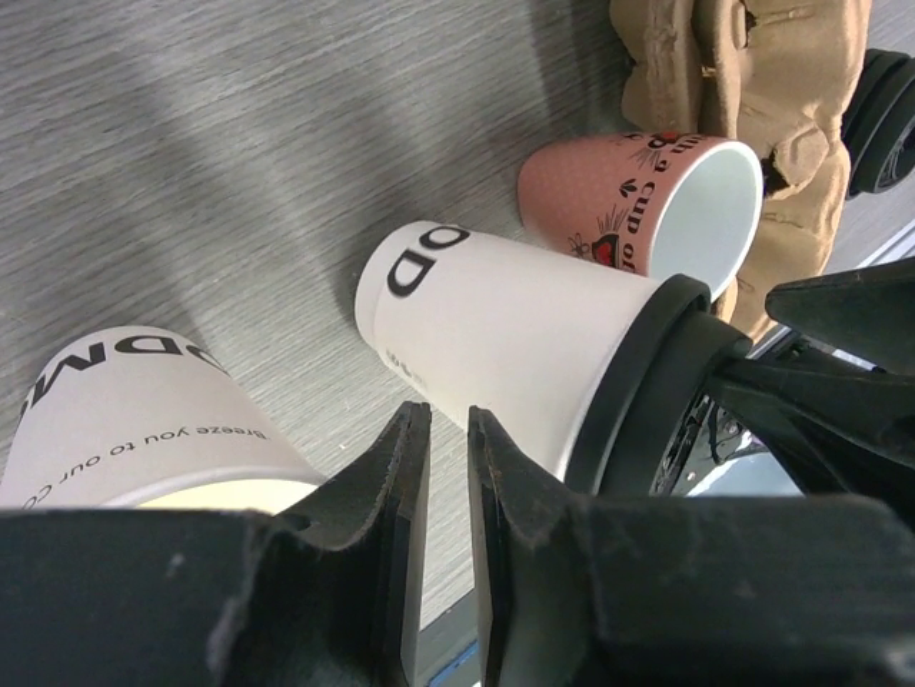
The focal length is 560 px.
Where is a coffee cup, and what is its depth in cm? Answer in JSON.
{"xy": [655, 206], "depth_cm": 19.2}
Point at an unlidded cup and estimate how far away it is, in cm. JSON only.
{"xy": [135, 421], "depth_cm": 13.0}
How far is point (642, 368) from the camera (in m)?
0.148
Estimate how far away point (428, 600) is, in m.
0.359
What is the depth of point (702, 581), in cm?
3.1
